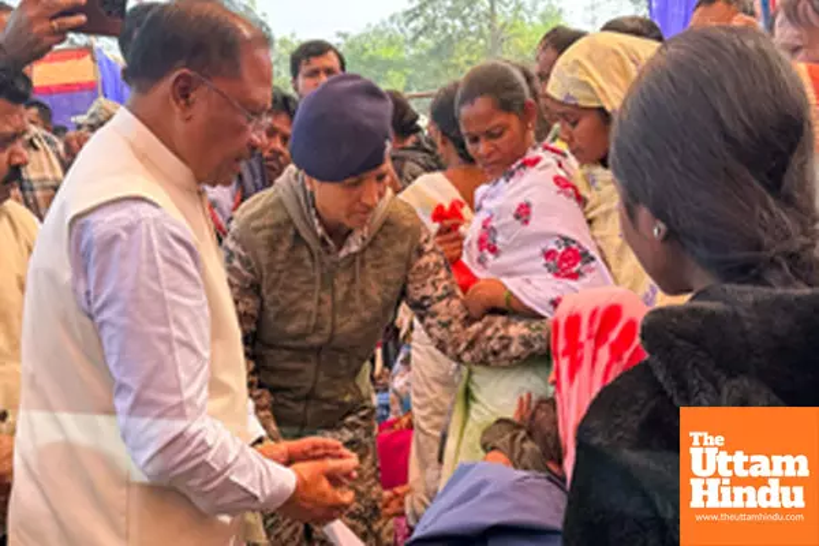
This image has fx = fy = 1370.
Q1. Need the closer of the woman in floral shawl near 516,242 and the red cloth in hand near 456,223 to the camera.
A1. The woman in floral shawl

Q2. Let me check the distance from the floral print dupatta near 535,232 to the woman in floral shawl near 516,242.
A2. 0.05 metres

